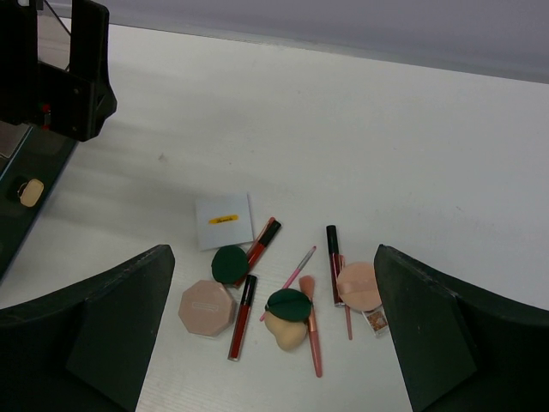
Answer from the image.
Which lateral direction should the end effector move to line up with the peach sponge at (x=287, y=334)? right
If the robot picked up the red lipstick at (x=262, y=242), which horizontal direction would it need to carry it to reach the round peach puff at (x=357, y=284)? right
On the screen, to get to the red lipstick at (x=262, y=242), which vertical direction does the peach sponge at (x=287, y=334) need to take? up
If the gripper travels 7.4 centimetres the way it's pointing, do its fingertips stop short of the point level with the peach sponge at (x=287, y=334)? no
